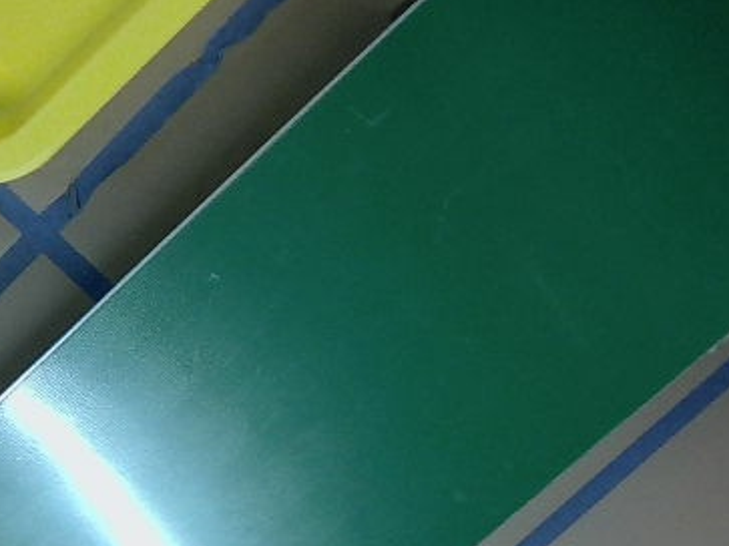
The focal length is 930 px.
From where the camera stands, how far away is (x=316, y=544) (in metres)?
0.317

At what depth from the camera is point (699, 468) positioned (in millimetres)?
403

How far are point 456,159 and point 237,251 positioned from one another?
0.246 feet

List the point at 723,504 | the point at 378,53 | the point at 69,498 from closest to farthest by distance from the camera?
the point at 378,53 < the point at 69,498 < the point at 723,504

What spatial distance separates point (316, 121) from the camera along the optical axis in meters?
0.291

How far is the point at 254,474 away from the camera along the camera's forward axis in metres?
0.311

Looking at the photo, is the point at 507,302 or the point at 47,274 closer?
the point at 507,302

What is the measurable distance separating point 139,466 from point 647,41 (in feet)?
0.696

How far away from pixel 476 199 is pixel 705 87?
0.257ft

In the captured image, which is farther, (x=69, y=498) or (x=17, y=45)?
(x=17, y=45)

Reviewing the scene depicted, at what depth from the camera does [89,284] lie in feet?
1.194

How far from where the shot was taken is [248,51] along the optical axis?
0.352 m

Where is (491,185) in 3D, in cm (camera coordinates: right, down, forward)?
(4.0, -2.8, 29.8)

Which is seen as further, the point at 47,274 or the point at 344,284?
the point at 47,274

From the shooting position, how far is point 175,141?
356mm

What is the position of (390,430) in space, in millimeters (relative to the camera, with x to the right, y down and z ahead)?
(9, 53, 311)

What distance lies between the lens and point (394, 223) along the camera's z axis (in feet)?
0.979

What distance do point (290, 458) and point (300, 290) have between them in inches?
2.28

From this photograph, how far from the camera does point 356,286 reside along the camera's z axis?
0.989 feet

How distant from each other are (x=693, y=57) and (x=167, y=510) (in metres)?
0.224

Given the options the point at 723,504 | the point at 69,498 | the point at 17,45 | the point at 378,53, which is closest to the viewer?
the point at 378,53

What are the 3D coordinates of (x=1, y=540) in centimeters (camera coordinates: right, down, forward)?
(-12.4, 9.1, 31.1)

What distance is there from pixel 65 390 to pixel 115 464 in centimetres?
3.0
